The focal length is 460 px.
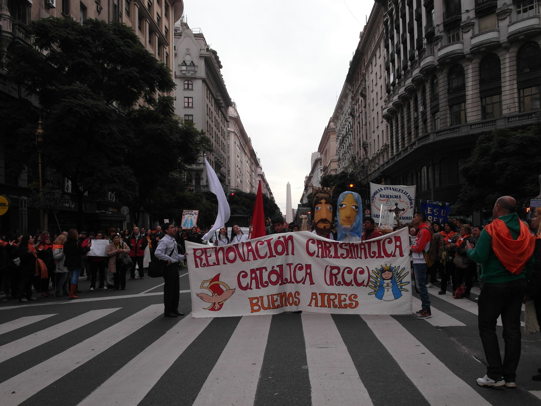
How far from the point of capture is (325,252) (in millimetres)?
8328

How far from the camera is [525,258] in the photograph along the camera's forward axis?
14.6 ft

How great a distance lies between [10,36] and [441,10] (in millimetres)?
29100

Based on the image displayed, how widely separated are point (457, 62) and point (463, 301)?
29239 millimetres

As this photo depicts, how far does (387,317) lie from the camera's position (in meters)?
8.00

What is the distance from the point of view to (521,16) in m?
30.3

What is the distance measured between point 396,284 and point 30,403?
19.1ft

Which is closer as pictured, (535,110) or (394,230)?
(394,230)

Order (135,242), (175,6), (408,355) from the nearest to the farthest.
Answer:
(408,355) → (135,242) → (175,6)

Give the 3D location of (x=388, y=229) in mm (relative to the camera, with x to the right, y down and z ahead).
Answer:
(4264, 953, 16734)

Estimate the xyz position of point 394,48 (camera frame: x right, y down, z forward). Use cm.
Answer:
(1235, -1538, 4603)

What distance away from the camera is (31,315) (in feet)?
31.6

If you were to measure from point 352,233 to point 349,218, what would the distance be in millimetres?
354

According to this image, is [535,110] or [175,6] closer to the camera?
[535,110]

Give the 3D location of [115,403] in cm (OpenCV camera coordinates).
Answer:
(-144, 187, 431)

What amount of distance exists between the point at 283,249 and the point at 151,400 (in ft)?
14.4

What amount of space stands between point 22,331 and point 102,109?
46.3ft

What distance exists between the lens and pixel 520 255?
14.7 feet

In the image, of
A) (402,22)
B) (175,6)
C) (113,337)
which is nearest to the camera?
(113,337)

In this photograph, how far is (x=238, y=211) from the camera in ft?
239

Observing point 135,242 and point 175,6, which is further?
point 175,6

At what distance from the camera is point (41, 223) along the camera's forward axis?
20016 millimetres

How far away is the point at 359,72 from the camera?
68.4 metres
